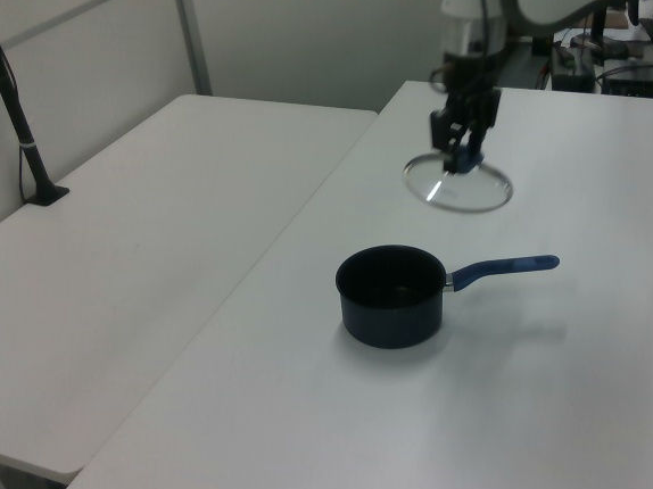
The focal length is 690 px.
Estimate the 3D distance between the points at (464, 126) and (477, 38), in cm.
13.0
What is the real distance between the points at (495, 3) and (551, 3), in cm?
12.5
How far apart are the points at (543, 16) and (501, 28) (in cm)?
12.8
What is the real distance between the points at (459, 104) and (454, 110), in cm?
1.1
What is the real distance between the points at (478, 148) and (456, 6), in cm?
23.3
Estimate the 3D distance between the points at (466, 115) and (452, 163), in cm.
7.4
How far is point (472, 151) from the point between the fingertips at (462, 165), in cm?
3.0
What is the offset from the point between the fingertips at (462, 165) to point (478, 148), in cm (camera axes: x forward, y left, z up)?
0.0, -2.4, 2.6
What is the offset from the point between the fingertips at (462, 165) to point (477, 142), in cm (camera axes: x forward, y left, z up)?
-0.3, -2.2, 3.4
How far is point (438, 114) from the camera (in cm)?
95.5
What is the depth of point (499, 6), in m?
0.89
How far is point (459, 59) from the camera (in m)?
0.95
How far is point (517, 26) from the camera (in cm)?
81.5
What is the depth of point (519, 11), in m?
0.79
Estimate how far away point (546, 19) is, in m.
0.78
